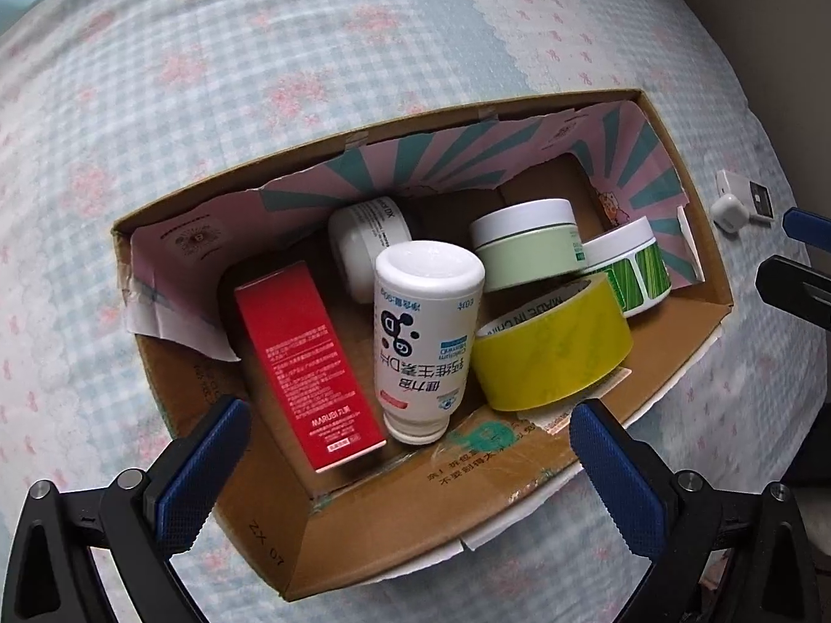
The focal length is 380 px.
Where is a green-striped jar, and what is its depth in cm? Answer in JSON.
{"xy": [628, 266], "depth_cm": 21.5}
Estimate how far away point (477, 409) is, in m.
0.23
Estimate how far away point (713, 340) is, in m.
0.19
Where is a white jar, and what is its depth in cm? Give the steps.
Pixel: (366, 242)
Opposite edges: (337, 263), (411, 235)
Span in pixels = sqrt((411 - 337)^2 + (263 - 235)^2) = 79 px
True span ≈ 4.0 cm
Depth = focal length * true span / span in pixels = 380 * 4.0 / 79 = 19.2 cm
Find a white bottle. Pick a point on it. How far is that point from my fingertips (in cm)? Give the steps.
Where the fingertips would meet: at (411, 391), depth ≈ 13.1 cm
White bottle: at (425, 340), depth ≈ 16.5 cm
Forward = object depth - fingertip depth = 16.5 - 13.1 = 3.4 cm
Right of the fingertips ≈ 0.6 cm
Down from the fingertips ≈ -1.4 cm
Distance = sqrt(forward^2 + right^2 + down^2) = sqrt(3.4^2 + 0.6^2 + (-1.4)^2) = 3.7 cm
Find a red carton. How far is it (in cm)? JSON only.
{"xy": [305, 365], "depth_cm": 18.2}
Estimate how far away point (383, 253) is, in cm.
17.3
